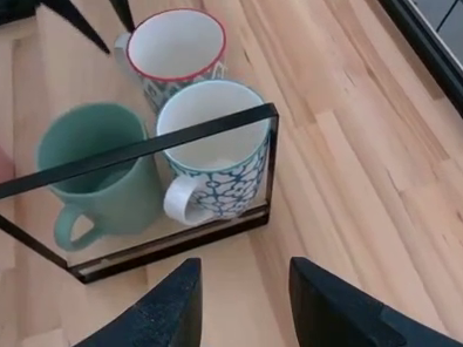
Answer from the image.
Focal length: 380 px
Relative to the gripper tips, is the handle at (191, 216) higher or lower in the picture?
Higher

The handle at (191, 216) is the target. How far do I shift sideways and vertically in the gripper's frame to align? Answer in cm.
Left: 2.7 cm; down: 5.4 cm

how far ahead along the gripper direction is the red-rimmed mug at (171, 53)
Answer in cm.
29.0 cm

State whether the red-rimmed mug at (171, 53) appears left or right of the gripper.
Left

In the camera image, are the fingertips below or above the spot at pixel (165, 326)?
Above

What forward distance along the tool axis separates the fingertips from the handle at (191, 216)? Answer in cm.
17.4 cm

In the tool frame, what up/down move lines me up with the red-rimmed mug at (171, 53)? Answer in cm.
Up: 6.5 cm

